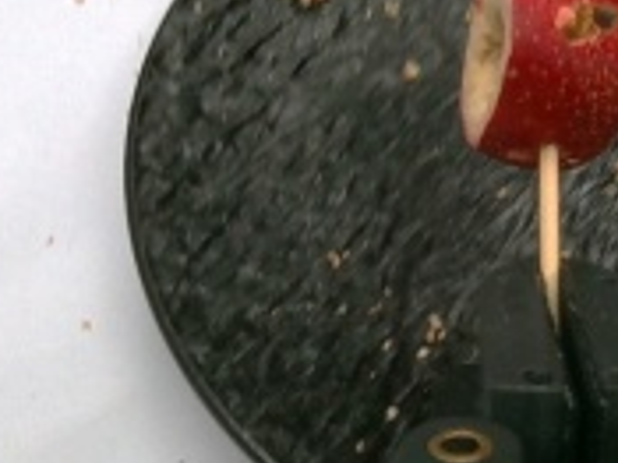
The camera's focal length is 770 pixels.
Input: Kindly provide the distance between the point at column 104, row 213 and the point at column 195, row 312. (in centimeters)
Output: 5.1
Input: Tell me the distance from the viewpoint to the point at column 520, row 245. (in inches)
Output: 6.5
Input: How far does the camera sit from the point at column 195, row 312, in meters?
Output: 0.152
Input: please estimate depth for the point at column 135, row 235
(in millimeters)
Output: 159
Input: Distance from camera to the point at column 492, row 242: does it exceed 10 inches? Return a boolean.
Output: False
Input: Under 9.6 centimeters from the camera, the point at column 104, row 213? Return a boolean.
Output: False
